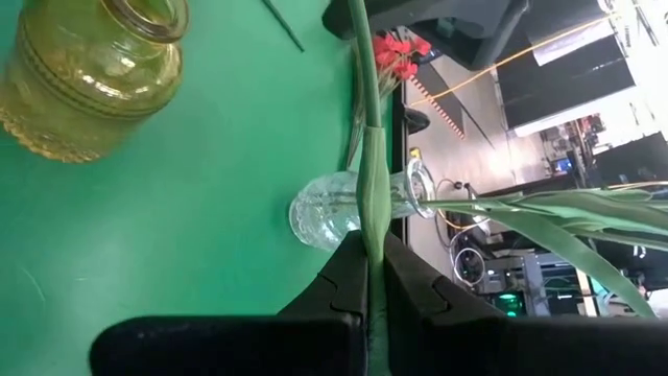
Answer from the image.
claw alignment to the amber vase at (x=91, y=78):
Left: 11.6 cm, up: 5.0 cm
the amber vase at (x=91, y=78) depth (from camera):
14.1 cm
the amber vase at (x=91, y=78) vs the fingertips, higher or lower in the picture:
Higher
